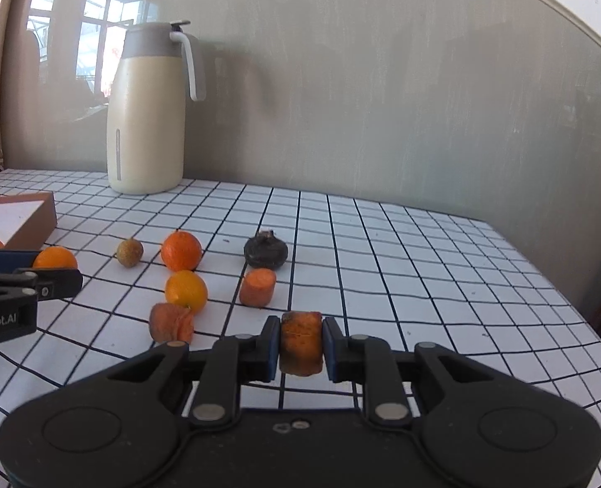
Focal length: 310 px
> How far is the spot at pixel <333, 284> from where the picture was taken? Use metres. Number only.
0.303
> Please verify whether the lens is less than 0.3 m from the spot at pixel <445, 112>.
no
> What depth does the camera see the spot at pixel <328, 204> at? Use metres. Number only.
0.507
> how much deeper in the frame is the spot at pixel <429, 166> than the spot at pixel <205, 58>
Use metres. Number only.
0.076
